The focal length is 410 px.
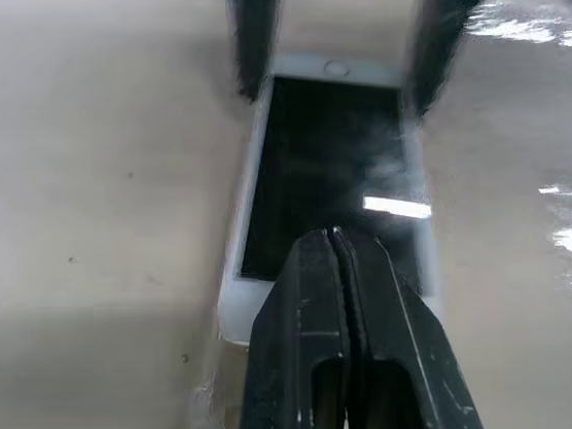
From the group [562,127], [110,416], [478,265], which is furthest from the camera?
[562,127]

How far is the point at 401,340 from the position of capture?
60 mm

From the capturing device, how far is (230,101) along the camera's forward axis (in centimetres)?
16.3

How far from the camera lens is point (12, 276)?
0.11m

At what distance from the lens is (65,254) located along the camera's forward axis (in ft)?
0.39

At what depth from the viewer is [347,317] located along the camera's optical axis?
0.06 metres

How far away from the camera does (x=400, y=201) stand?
120 millimetres

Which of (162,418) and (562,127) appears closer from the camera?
(162,418)

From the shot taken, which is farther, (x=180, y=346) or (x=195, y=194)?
(x=195, y=194)

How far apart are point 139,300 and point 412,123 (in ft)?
0.34

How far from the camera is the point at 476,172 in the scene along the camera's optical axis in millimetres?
149

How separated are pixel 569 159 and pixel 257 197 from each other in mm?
124

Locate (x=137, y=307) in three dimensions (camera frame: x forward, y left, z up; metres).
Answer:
(0.109, 0.040, -0.025)

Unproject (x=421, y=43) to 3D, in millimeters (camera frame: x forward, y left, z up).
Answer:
(144, -48, 61)

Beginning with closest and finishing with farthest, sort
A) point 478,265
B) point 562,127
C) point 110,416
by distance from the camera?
point 110,416
point 478,265
point 562,127

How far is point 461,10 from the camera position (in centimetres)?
12.8

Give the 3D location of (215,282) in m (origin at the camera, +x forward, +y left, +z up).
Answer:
(0.115, 0.020, -0.019)

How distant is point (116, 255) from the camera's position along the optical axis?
0.12 metres

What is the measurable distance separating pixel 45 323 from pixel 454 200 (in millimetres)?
131

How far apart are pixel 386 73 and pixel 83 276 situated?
12.5 cm

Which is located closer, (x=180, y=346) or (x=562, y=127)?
(x=180, y=346)

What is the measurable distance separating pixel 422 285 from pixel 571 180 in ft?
0.28

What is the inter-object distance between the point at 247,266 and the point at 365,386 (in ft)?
0.17
